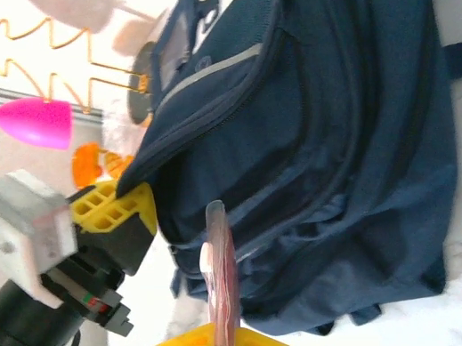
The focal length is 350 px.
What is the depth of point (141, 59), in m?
0.662
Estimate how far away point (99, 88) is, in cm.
86.2
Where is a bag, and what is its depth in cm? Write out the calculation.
Pixel: (305, 116)
Endpoints: (133, 163), (456, 163)
Apparent size = 456 - 133 = 323 px
True size ~ 20.8 cm
Depth = focal length * true size / apparent size = 350 * 20.8 / 323 = 22.5 cm
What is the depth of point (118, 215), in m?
0.248
